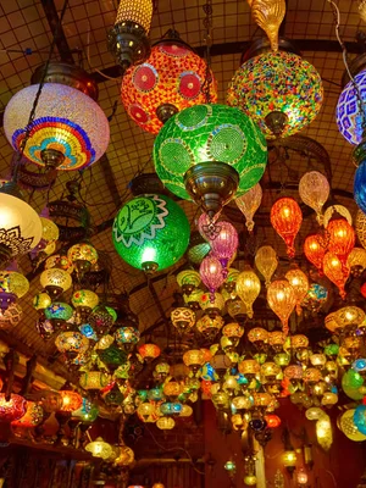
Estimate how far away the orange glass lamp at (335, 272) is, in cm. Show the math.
Edges: (327, 252), (344, 297)
Physical size ~ 40.6 cm
Size in the image = sqrt((344 - 327)**2 + (297 - 252)**2) = 48 px
Focal length ~ 390 px
Depth = focal length * physical size / size in the image = 390 * 40.6 / 48 = 329.9 cm
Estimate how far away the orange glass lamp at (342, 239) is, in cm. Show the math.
Edges: (341, 217), (341, 257)
Physical size ~ 32.0 cm
Size in the image = 257 - 217 = 40 px
Depth = focal length * physical size / size in the image = 390 * 32.0 / 40 = 312.0 cm
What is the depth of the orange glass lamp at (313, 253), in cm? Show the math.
Edges: (310, 234), (321, 273)
Physical size ~ 35.1 cm
Size in the image = sqrt((321 - 310)**2 + (273 - 234)**2) = 41 px
Depth = focal length * physical size / size in the image = 390 * 35.1 / 41 = 333.9 cm
